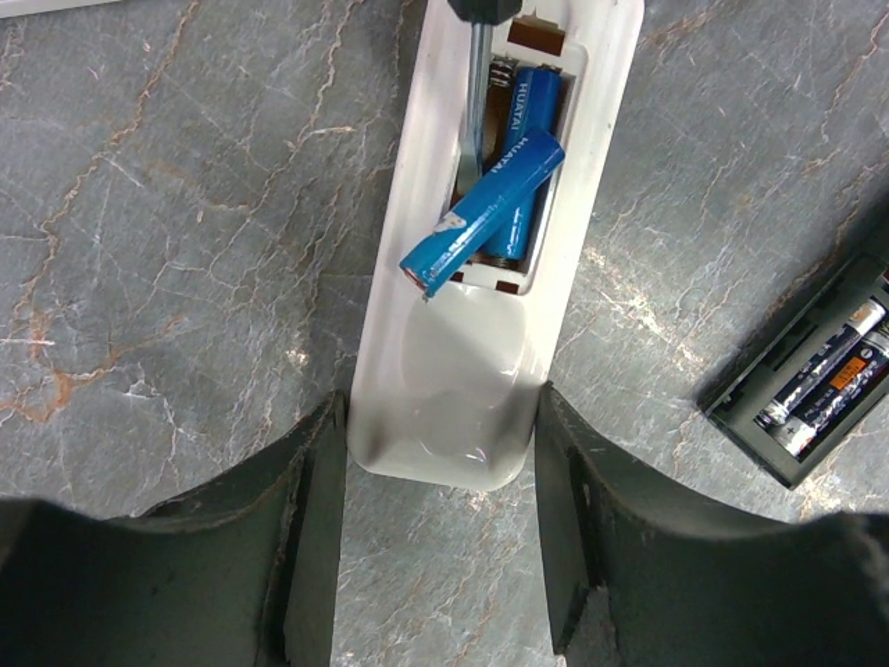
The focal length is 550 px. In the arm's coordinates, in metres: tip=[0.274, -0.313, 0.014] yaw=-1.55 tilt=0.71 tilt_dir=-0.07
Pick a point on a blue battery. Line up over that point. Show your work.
Blue battery: pixel (467, 225)
Going straight down, the gripper lands at: (444, 406)
Error right in the picture ≈ 0.004 m
Error up in the picture ≈ 0.048 m
Picture right, in the arm's axes = (cos(yaw), sin(yaw)) = (cos(-1.55), sin(-1.55)) = (0.021, -1.000)
Picture up, in the arm's axes = (-sin(yaw), cos(yaw)) = (1.000, 0.021)
Move = error right · picture right + error up · picture up = 0.004 · (0.021, -1.000) + 0.048 · (1.000, 0.021) = (0.048, -0.003) m
New position = tip + move = (0.274, -0.313) + (0.048, -0.003) = (0.322, -0.316) m
Length of the move = √(0.048² + (-0.003)²) = 0.048 m
Lined up before the move (within 0.02 m)? 0.048 ≥ 0.02, so no
